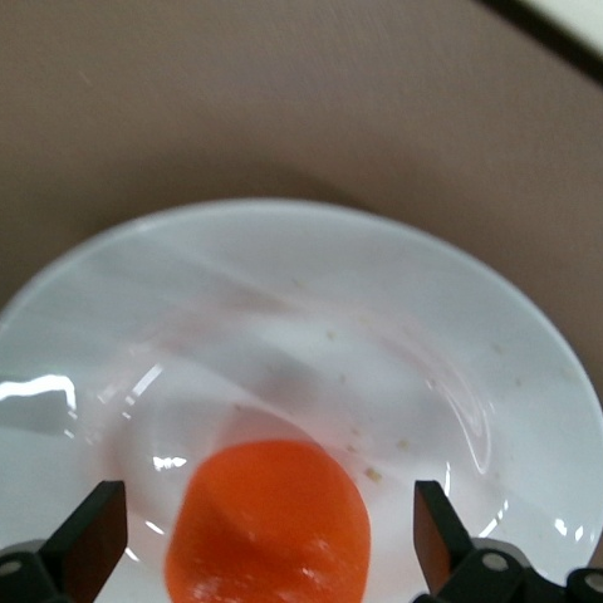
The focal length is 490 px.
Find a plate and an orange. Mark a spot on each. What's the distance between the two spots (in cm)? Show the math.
Plate: at (273, 302), depth ≈ 16.6 cm
Orange: at (269, 528), depth ≈ 15.9 cm
Difference in the image plane ≈ 7.4 cm
Depth difference = 16.6 - 15.9 = 0.7 cm
Straight-line distance = sqrt(difference in the image plane^2 + depth difference^2) = sqrt(7.4^2 + 0.7^2) = 7.4 cm
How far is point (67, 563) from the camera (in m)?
0.115
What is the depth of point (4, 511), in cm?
19.0
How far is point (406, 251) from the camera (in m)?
0.144
